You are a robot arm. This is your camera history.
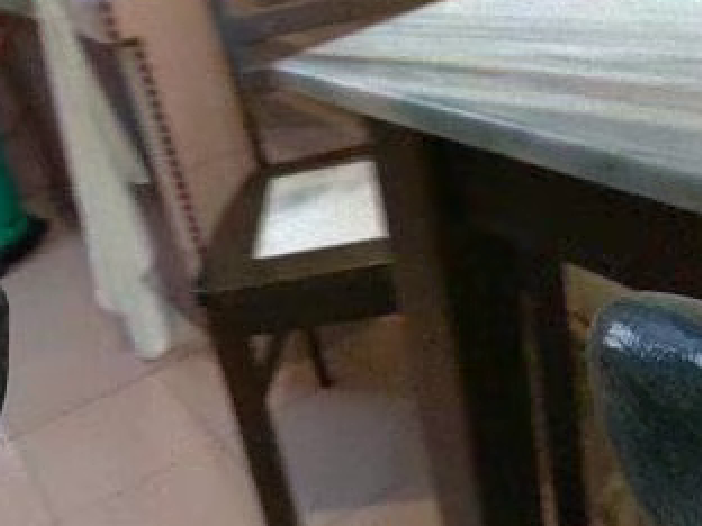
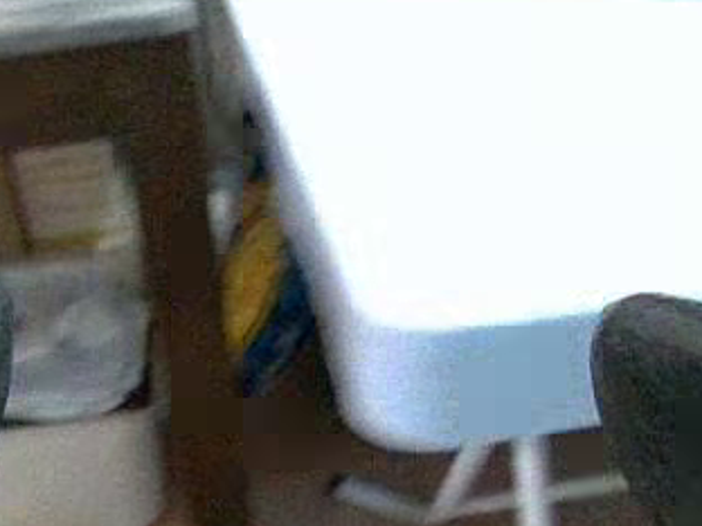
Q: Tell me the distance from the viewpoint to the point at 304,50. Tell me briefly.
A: Estimated at 47.1 cm.
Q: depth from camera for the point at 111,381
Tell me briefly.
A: Looks like 100.1 cm.
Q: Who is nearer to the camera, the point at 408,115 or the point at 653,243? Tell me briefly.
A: The point at 653,243.
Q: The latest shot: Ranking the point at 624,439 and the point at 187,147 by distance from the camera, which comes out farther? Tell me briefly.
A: It's the point at 187,147.
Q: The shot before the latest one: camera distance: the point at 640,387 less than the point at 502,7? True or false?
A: true
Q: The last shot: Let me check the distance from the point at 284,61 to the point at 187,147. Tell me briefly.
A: Roughly 23.0 cm in a straight line.
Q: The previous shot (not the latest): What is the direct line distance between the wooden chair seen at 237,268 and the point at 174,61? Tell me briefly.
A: Close to 39.6 cm.
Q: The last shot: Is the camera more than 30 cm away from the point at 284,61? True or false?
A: true
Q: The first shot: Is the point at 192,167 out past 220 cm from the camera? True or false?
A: false
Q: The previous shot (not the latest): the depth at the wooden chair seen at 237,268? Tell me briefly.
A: The camera is 95.1 cm from the wooden chair seen at 237,268.
